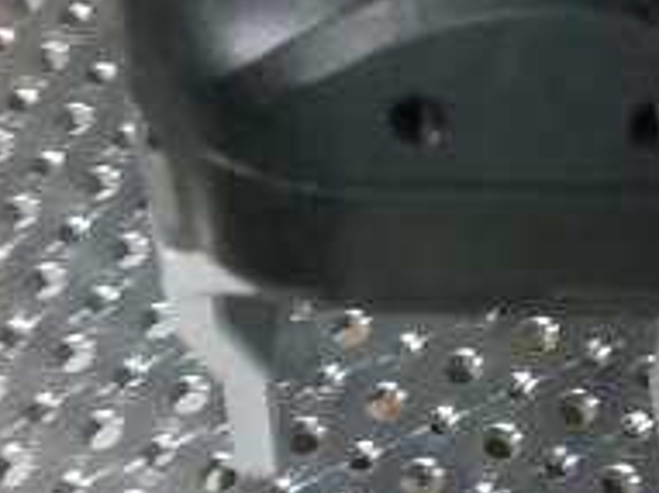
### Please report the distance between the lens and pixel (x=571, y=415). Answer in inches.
9.3 inches

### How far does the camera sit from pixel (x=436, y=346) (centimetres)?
24.3 centimetres

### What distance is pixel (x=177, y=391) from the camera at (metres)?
0.241 metres

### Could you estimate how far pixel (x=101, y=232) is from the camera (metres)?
0.258 metres

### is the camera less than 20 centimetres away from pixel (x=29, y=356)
no

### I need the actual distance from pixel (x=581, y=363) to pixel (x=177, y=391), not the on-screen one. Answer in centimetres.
9.3 centimetres

